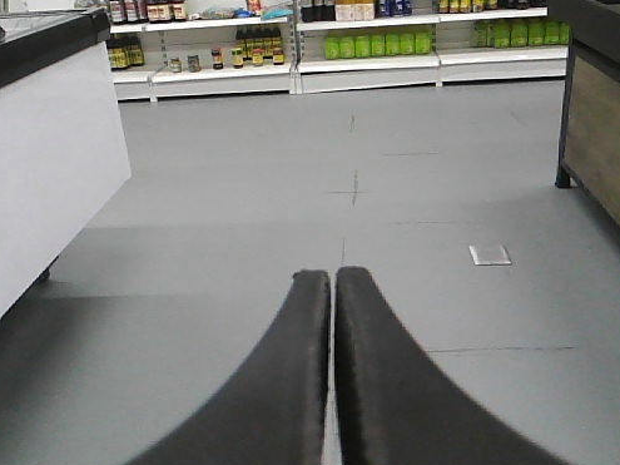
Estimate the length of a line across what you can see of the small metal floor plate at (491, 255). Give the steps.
Actual size ≈ 11.3 cm
Edge pixels: (471, 255), (507, 255)
Size in the image = 507 - 471 = 36 px
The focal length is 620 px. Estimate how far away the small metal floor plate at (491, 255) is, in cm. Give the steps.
Distance from the camera = focal length * actual size / size in the image = 620 * 11.3 / 36 = 194.6 cm
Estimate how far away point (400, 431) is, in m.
0.067
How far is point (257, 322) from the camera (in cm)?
172.2
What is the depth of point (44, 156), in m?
1.435
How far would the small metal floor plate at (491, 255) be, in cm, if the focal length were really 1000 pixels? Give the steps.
Distance from the camera = focal length * actual size / size in the image = 1000 * 11.3 / 36 = 313.9 cm
